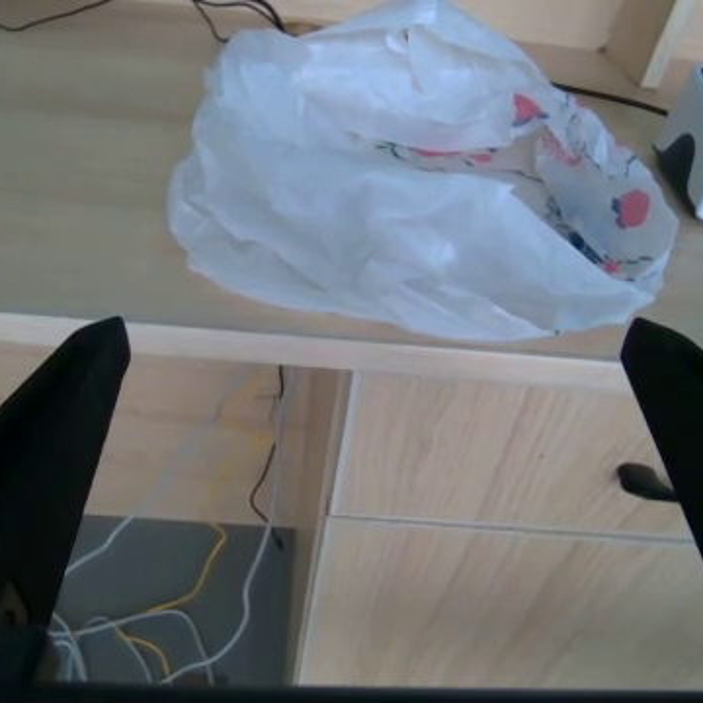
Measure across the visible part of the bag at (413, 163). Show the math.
True size ≈ 27.4 cm
Opposite edges: (196, 122), (672, 213)
Size in the image = √((672 − 196)² + (213 − 122)²) = 485 px
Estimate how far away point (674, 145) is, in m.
0.472
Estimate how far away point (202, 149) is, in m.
0.337
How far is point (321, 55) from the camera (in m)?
0.470
